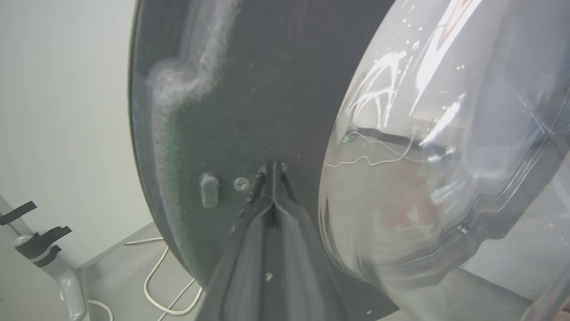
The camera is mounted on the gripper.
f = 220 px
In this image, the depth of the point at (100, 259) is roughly 789 mm.
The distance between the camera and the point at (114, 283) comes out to 694 mm.
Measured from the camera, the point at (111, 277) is 716 mm away.
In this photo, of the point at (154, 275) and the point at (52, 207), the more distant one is the point at (154, 275).
